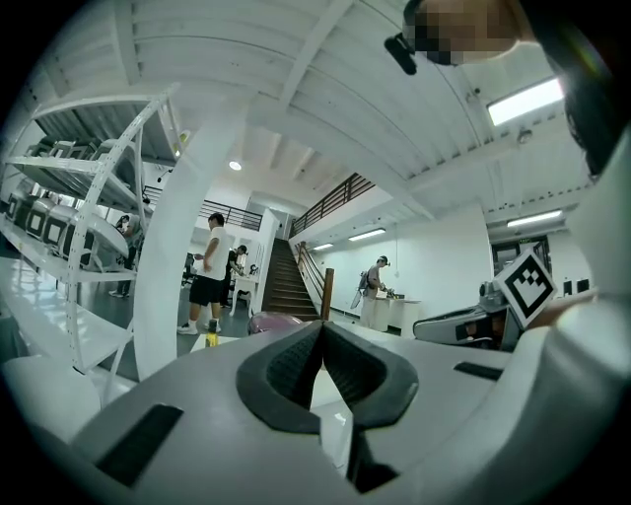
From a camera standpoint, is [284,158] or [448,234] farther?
[284,158]

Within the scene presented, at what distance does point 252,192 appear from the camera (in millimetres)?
6935

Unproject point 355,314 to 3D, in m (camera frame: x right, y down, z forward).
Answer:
(1.058, 1.850, 4.038)

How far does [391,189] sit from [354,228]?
7.278 ft

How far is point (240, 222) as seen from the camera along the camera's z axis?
248.04 inches

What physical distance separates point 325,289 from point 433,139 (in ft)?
10.805

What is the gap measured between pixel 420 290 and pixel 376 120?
9.890 feet

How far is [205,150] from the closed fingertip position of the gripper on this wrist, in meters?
1.293

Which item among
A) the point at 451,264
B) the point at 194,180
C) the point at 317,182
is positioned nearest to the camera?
the point at 194,180

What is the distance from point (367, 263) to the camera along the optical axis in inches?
163.19

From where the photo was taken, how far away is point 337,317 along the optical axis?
4.009m

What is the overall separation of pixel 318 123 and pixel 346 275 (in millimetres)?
4212

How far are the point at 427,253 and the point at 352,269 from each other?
2.325m

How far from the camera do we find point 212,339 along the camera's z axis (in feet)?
1.563

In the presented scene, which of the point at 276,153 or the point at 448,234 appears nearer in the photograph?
the point at 448,234

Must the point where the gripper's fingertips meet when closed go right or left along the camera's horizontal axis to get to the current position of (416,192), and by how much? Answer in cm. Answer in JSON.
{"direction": "right", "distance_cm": 153.8}

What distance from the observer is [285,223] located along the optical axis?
25.876ft

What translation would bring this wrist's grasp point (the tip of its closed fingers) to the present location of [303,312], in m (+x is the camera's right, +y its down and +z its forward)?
(-0.376, 1.399, 3.210)

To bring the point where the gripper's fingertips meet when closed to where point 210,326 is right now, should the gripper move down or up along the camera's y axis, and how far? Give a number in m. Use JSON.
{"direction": "down", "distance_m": 0.265}

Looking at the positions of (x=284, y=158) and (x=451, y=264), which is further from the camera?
(x=284, y=158)

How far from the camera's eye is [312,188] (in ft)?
26.942

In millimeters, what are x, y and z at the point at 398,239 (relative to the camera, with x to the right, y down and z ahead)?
(1960, -276, 3381)

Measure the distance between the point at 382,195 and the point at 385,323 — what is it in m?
2.577

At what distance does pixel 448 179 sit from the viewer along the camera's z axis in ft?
4.951

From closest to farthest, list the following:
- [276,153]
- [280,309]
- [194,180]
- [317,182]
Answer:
[194,180]
[280,309]
[276,153]
[317,182]

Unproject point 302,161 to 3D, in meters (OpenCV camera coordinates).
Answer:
(-0.776, -4.152, 6.272)

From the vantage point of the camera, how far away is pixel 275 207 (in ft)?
25.147
